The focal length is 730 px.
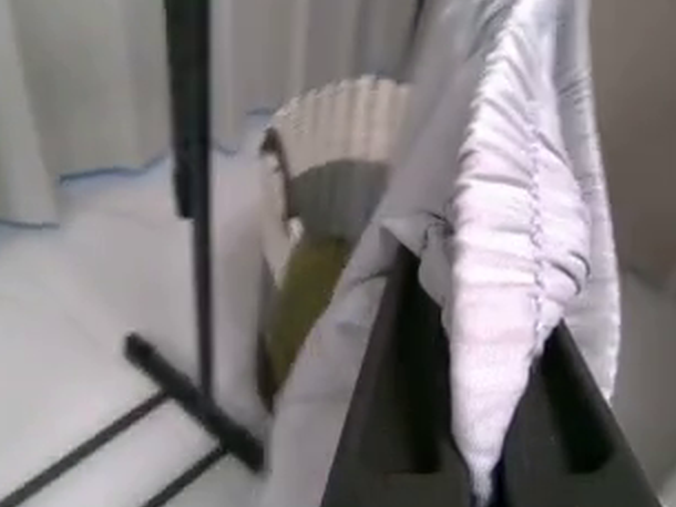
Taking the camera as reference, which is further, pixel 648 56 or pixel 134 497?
pixel 648 56

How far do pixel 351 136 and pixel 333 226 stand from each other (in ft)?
0.594

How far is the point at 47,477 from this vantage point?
42.92 inches

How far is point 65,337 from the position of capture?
50.42 inches

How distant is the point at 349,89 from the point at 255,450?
58.8 cm

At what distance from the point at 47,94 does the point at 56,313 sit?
396 mm

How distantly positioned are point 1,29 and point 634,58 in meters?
1.137

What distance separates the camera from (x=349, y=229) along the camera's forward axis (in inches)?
51.82

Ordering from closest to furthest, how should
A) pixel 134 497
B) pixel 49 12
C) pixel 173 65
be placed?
pixel 173 65, pixel 134 497, pixel 49 12

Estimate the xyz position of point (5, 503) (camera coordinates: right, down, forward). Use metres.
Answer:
(-0.476, 0.362, 1.057)

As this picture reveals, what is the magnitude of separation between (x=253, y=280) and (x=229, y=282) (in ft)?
0.154

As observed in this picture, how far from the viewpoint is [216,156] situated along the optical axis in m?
1.683

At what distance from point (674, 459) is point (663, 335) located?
0.296 meters

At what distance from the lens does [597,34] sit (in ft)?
4.643

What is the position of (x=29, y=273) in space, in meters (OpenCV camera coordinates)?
(-0.570, 0.038, 1.377)

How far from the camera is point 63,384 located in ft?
3.987

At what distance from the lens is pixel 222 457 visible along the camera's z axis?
113.9cm

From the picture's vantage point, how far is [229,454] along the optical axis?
1.142 meters

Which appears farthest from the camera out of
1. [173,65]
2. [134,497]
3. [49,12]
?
[49,12]

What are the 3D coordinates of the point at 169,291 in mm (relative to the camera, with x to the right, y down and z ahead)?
(-315, 73, 1384)

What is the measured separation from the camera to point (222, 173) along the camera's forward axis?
164.1 cm

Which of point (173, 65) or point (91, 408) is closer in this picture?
point (173, 65)
